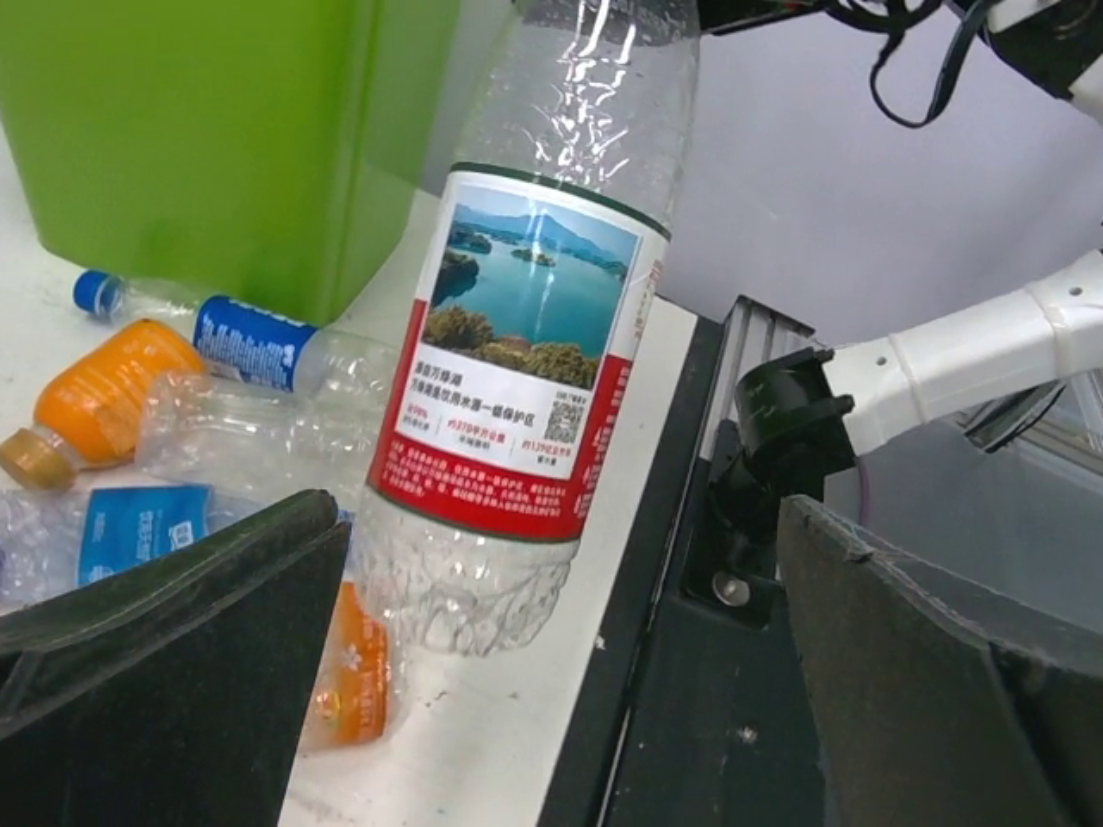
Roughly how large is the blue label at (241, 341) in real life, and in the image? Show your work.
True span ≈ 7.1 cm
Endpoints: (197, 326), (296, 360)
Span in the image = √((296 − 197)² + (360 − 326)²) = 105 px
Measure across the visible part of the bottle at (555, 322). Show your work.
True span ≈ 5.9 cm
Endpoints: (420, 285), (636, 344)
Span in the image = √((636 − 420)² + (344 − 285)²) = 224 px
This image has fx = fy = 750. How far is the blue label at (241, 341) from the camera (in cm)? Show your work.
Distance from the camera = focal length × true span / span in the image = 750 × 7.1 / 105 = 50.7 cm
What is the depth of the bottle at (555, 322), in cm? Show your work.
Distance from the camera = focal length × true span / span in the image = 750 × 5.9 / 224 = 19.8 cm
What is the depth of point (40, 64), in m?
0.451
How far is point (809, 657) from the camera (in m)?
0.128
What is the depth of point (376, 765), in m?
0.401
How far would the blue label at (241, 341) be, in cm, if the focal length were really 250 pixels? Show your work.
Distance from the camera = focal length × true span / span in the image = 250 × 7.1 / 105 = 16.9 cm
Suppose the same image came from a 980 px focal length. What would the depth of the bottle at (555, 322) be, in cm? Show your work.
Distance from the camera = focal length × true span / span in the image = 980 × 5.9 / 224 = 25.8 cm
